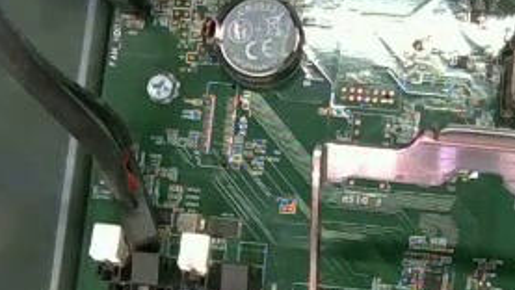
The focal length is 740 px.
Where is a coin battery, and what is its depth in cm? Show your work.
Position in the image: (259, 38)
Endpoints: (230, 9), (291, 71)
Size in pixels = sqrt((291 - 230)**2 + (71 - 9)**2) = 87 px
Real size ~ 2.2 cm
Depth = focal length * real size / size in pixels = 740 * 2.2 / 87 = 18.7 cm
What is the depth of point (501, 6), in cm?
18.6
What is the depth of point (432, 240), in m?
0.18
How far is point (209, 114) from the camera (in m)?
0.19
